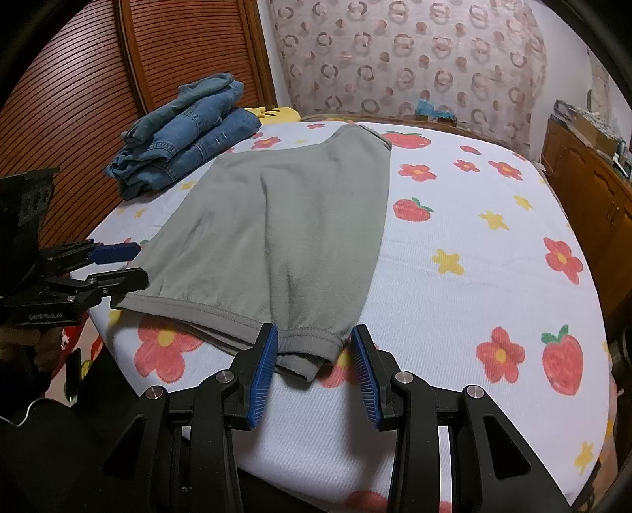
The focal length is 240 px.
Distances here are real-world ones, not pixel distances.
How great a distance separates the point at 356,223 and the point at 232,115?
382 millimetres

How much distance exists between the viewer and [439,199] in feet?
0.711

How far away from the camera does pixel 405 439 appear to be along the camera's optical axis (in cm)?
5.2

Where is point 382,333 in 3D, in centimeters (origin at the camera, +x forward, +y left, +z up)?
(13.8, -4.0, -3.6)

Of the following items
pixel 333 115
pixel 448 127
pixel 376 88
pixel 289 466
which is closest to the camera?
pixel 289 466

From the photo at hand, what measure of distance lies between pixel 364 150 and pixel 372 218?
12.4 cm

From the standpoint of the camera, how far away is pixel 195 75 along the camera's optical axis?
2.292ft

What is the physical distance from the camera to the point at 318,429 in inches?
4.18

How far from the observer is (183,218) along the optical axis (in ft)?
0.734

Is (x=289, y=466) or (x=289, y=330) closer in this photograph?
(x=289, y=466)

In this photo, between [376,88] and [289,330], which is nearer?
[289,330]

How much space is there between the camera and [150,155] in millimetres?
277

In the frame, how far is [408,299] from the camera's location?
0.151 meters

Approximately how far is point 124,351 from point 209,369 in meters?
0.085

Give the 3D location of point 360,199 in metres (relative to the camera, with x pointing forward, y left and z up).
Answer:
(0.208, -0.041, 0.061)

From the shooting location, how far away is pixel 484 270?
15.5cm

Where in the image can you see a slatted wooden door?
(98, 98)

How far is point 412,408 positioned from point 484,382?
8.2 centimetres
